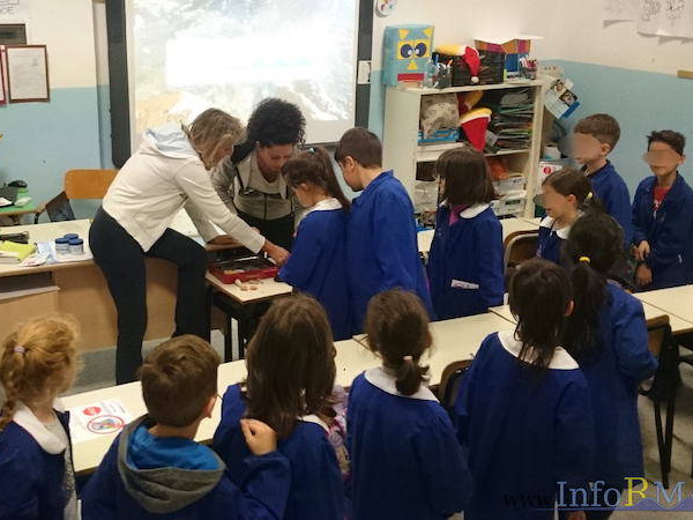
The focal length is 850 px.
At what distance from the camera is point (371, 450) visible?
2104 millimetres

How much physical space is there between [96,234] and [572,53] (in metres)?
4.47

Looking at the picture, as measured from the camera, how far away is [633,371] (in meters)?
2.59

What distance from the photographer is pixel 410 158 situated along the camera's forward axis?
611 cm

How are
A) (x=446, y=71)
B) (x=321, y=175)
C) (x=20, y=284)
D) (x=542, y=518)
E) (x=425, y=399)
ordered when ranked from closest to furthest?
(x=425, y=399)
(x=542, y=518)
(x=321, y=175)
(x=20, y=284)
(x=446, y=71)

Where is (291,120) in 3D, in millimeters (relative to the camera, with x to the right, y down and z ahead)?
(-236, -599, 3665)

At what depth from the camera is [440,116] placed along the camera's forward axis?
239 inches

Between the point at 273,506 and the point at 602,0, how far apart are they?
18.5 feet

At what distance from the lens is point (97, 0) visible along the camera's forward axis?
16.5 feet

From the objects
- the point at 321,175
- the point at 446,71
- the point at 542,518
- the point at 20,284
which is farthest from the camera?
the point at 446,71

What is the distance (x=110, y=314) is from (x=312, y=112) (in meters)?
2.53

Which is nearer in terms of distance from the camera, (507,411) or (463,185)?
(507,411)

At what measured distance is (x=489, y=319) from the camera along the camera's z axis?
3356 millimetres

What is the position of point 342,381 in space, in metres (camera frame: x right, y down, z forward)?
(-0.01, 0.40, 2.80)

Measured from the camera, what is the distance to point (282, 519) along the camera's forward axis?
173 cm

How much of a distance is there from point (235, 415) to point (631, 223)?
9.12ft

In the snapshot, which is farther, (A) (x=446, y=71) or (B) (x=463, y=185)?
(A) (x=446, y=71)

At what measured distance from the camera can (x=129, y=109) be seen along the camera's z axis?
17.3 feet

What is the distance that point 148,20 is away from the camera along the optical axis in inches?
206

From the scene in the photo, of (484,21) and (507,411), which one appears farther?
(484,21)

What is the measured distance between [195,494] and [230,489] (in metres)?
0.08

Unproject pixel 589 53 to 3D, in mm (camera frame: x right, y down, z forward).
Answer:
(1865, -1581, 6543)

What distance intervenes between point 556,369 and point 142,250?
1951 millimetres
